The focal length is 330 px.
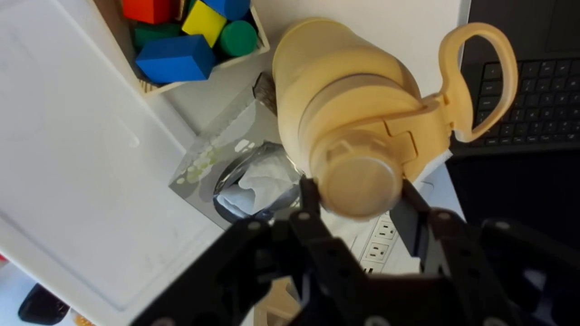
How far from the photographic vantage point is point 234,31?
0.955 feet

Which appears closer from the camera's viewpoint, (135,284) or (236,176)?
(236,176)

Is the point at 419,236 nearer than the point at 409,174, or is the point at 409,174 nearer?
the point at 419,236

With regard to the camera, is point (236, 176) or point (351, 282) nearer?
point (351, 282)

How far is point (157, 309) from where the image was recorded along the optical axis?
82 millimetres

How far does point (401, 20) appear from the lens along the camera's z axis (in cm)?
36.3

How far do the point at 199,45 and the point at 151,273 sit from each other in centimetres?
25.7

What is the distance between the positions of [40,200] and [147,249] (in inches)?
4.54

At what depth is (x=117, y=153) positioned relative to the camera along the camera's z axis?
349mm

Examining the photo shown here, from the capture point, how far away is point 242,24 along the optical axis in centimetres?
29.1

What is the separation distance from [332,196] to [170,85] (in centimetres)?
22.3

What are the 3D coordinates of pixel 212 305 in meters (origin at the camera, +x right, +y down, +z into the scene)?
(-0.020, 0.036, 0.085)

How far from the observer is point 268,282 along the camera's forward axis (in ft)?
0.400

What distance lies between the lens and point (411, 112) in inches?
6.44

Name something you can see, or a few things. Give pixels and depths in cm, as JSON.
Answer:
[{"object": "small mustard lid", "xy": [361, 183], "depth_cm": 15.0}, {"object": "collar", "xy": [362, 110], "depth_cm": 16.1}, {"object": "tissue box", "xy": [217, 155], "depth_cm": 27.7}]

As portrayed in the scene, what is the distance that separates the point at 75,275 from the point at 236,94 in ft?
0.806

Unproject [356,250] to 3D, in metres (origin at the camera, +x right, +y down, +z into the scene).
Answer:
(0.094, 0.127, 0.485)

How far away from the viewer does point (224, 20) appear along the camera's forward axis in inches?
11.68
